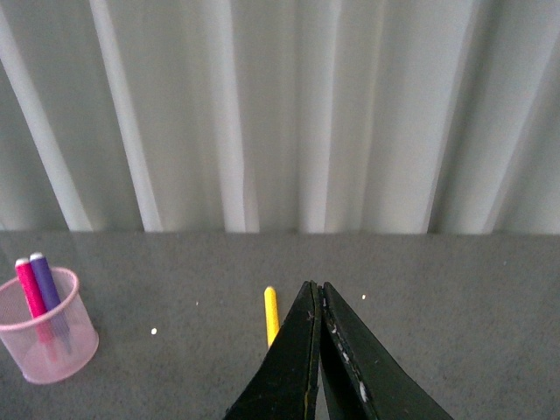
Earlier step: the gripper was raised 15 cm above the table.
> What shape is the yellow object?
The yellow object is long, thin and straight, like a stick.
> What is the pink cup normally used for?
It is normally used for holding drinks or small items.
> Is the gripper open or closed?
It looks closed.
> Give me the range from the camera to the cup @ x=48, y=337. In inches, please.
13.8in
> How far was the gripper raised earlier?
The gripper was raised 15 cm.
